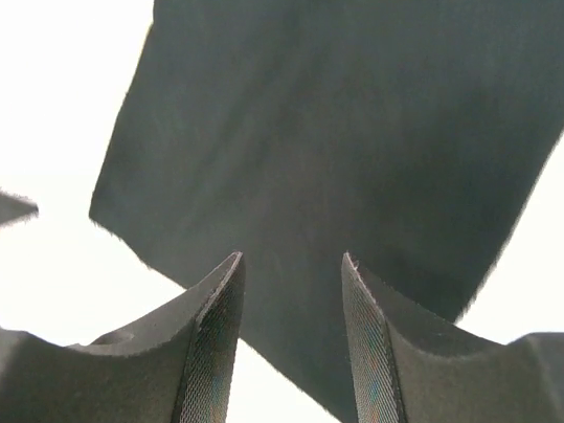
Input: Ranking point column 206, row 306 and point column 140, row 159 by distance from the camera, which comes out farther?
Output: point column 140, row 159
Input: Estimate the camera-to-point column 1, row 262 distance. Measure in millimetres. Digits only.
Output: 433
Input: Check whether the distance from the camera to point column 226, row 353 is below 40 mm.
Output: no
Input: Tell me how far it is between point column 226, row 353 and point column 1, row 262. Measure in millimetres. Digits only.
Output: 427
